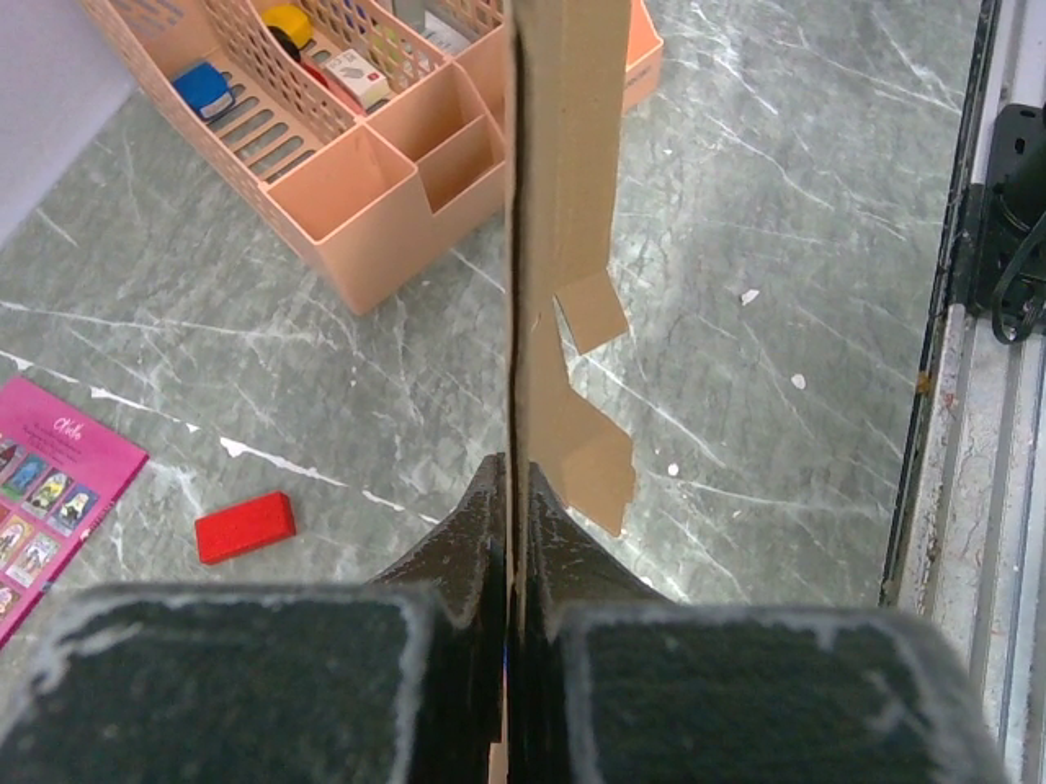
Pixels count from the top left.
Before grasping, the arm should get the small red block near (255, 523) into the image centre. Should the camera yaw right or left?
Answer: left
Dragging the small red block near (255, 523) to the left in the image: away from the centre or toward the centre?
Answer: away from the centre
